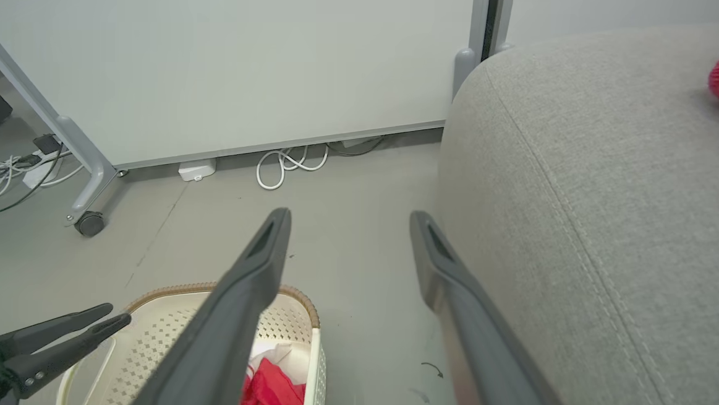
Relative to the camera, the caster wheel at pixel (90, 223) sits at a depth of 72.2cm.
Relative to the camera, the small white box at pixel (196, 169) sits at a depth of 82.7cm.
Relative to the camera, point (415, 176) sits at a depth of 73.1cm.
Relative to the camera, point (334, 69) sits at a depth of 63.8cm.
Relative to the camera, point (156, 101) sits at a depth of 67.7cm.
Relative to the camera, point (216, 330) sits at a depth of 6.4cm.
